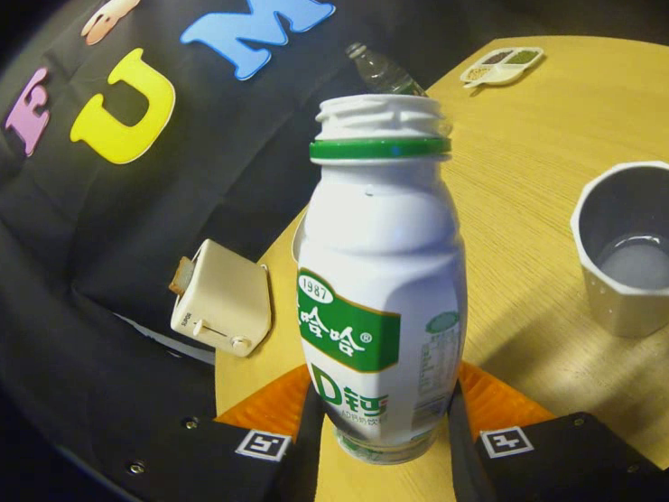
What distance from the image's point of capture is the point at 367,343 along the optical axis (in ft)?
0.252

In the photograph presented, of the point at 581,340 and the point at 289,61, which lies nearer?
the point at 581,340

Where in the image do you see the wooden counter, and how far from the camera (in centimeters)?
[571,145], 21.9 centimeters

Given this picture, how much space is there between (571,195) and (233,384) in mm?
603

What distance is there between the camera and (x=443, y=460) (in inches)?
5.35

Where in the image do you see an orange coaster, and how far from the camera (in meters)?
[503, 401], 0.086 meters

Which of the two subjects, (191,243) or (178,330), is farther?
(191,243)

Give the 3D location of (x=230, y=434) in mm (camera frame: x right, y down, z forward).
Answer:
(-36, 65, 71)

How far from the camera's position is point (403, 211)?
69 mm

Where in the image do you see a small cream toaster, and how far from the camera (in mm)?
(223,307), 425 mm

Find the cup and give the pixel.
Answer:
[647, 248]

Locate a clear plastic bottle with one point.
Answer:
(381, 72)

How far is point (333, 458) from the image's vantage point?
0.198 metres

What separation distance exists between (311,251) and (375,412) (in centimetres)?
6.8

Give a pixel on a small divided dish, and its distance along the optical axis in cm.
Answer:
[503, 66], 38.2 cm

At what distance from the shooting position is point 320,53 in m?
0.566

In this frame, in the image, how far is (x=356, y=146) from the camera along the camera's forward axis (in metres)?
0.066

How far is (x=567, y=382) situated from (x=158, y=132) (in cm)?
83.4

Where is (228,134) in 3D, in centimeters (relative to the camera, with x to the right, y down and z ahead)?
(-26.1, -30.5, 61.8)

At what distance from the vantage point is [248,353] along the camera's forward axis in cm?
47.5

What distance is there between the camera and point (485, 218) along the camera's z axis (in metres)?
0.269

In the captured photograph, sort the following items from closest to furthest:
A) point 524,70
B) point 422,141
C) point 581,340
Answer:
1. point 422,141
2. point 581,340
3. point 524,70

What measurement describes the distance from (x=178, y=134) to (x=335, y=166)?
702mm
